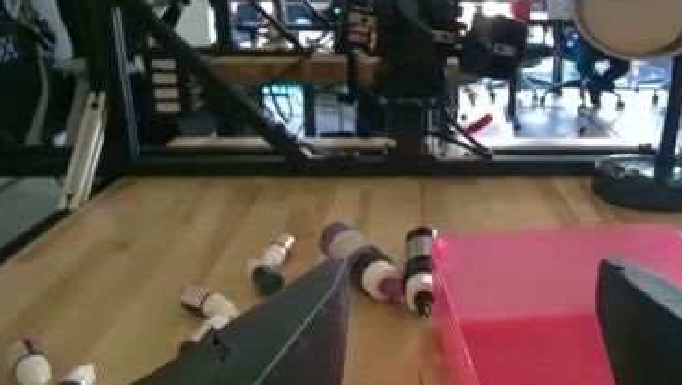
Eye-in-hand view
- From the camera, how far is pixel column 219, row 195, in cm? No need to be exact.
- ~72 cm
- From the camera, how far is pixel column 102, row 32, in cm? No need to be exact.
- ~75 cm
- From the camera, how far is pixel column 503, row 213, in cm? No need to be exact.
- ~64 cm
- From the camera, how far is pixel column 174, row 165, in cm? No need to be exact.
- ~80 cm
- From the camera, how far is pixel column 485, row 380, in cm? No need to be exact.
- ~38 cm
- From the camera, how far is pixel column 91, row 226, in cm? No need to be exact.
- ~65 cm
